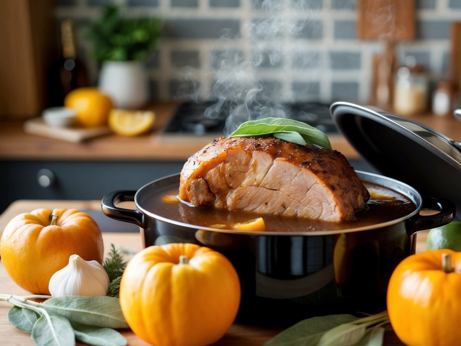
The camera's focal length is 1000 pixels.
Q: Which of the two, the pot lid or the orange pumpkin at pixel (446, 303), is further from the camera?
A: The pot lid is the more distant one.
Q: In the actual world, the orange pumpkin at pixel (446, 303) is how far from the sage leaf garnish at pixel (284, 131)? Measure in cm.
A: Around 25.8 cm.
Q: The spot at (291, 241) to the pot lid at pixel (443, 169), how far? Measure in cm.
A: ~23.4 cm
Q: How much distance lies between the spot at (30, 276) and the spot at (57, 298), point to point? Measure in cm.
A: Just about 6.2 cm.
Q: For this image, determine the depth of the spot at (291, 241). Measure in cm.
A: Approximately 88.5 cm.
Q: For this image, determine the depth of the sage leaf garnish at pixel (284, 131). Measure in cm.
A: Roughly 99.1 cm from the viewpoint.
